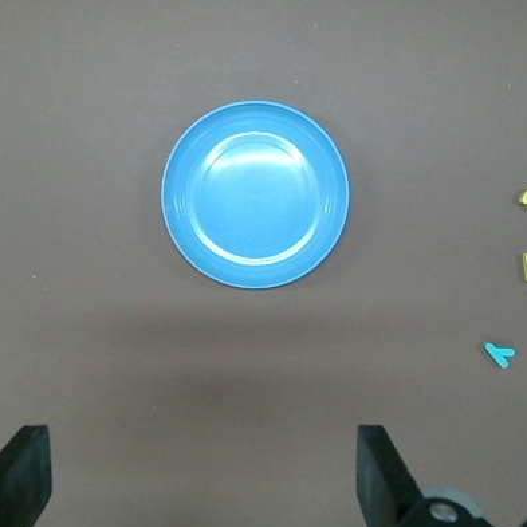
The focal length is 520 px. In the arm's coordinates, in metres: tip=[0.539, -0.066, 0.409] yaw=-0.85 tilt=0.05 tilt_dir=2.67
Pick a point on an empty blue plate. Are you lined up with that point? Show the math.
Empty blue plate: pixel (256, 195)
Spot straight below the gripper: (245, 257)
Offset right in the image ≈ 0.014 m
Offset up in the image ≈ 0.068 m
Image right, in the arm's axes = (cos(yaw), sin(yaw)) = (cos(-0.85), sin(-0.85)) = (0.660, -0.751)
Image up, in the arm's axes = (-sin(yaw), cos(yaw)) = (0.751, 0.660)
Move = offset right · image right + offset up · image up = 0.014 · (0.660, -0.751) + 0.068 · (0.751, 0.660) = (0.060, 0.034) m
Target = tip + move = (0.539, -0.066) + (0.060, 0.034) = (0.599, -0.032) m
Length of the move = √(0.060² + 0.034²) = 0.069 m
Lined up (within 0.02 m)? 0.069 ≥ 0.02, so no
